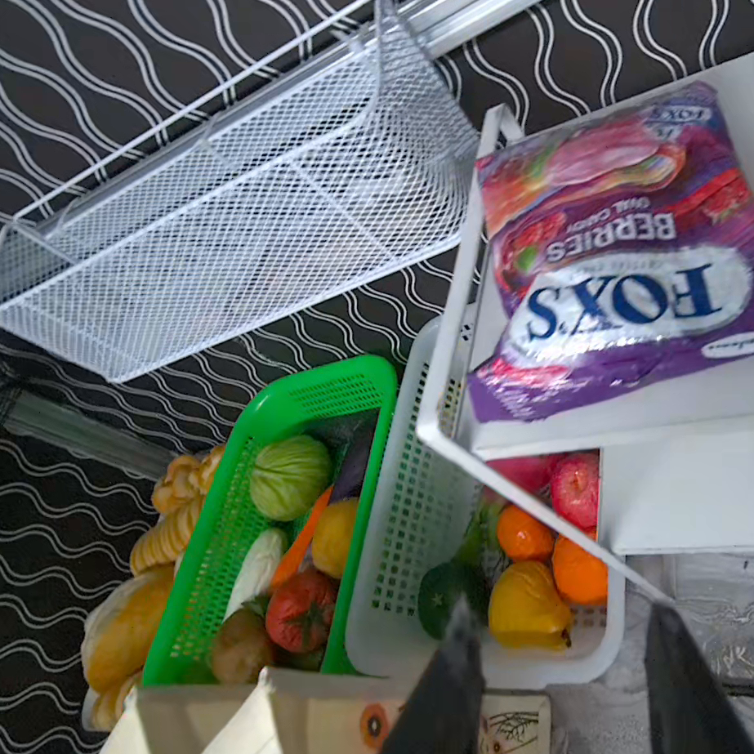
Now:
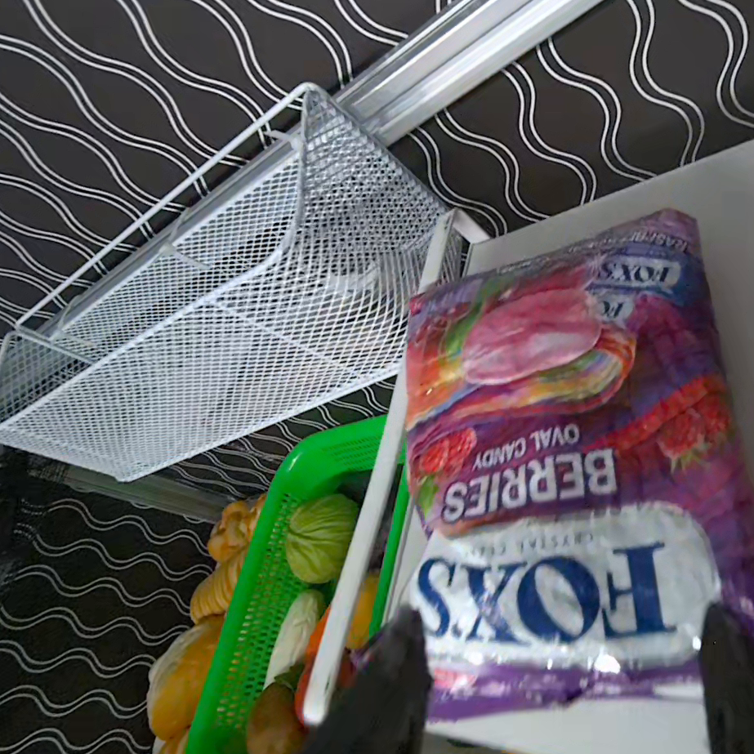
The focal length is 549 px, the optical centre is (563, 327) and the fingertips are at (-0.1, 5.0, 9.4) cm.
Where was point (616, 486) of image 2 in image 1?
[675, 235]
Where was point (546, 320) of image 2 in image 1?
[614, 142]
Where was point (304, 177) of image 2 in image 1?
[381, 64]
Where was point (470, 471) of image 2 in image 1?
[565, 235]
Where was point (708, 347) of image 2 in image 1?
[734, 155]
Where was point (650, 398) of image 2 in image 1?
[696, 183]
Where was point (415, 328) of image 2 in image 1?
[483, 180]
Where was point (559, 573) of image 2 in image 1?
[639, 284]
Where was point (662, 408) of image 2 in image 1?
[705, 188]
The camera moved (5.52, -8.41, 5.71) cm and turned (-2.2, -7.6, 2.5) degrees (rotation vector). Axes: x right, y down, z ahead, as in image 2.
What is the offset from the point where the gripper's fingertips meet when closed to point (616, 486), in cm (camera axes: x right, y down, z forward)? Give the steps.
Match in image 1: (675, 235)
Lens distortion: small
Without the rotation = (675, 235) rotated by (2.2, 7.6, -2.5) degrees = (750, 203)
Disparity in y = 203 - 486 = -283 px
Pixels from centre = 203 - 327 = -124 px
Depth = (focal length * move down - pixels from centre * move ahead) / disparity = (549 * (-8.41) - (-124) * 5.71) / (-283) = (-4617.09 - (-708.04)) / (-283) = -3909.05 / (-283) = 13.8 cm
Right of the camera ≈ 1.3 cm
Down from the camera ≈ 3.7 cm
Offset = (right, down, depth) - fingertips = (1.3, 3.7, 13.8) - (-0.1, 5.0, 9.4) = (1.4, -1.3, 4.4) cm
Would closing now pinch that exact spot? no
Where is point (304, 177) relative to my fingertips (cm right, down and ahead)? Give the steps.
Match in image 1: (381, 64)
Lens distortion: small
Without the rotation = (381, 64) rotated by (2.2, 7.6, -2.5) degrees = (445, 54)
Disparity in x = 445 - 304 = 141 px
Pixels from centre = 445 - 563 = -118 px
Depth = (focal length * move right - pixels from centre * move ahead) / disparity = (549 * 5.52 - (-118) * 5.71) / 141 = (3030.48 - (-673.78)) / 141 = 3704.26 / 141 = 26.3 cm
Right of the camera ≈ -12.4 cm
Down from the camera ≈ -6.7 cm
Offset = (right, down, depth) - fingertips = (-12.4, -6.7, 26.3) - (-0.1, 5.0, 9.4) = (-12.3, -11.7, 16.9) cm
Would closing now pinch that exact spot? no
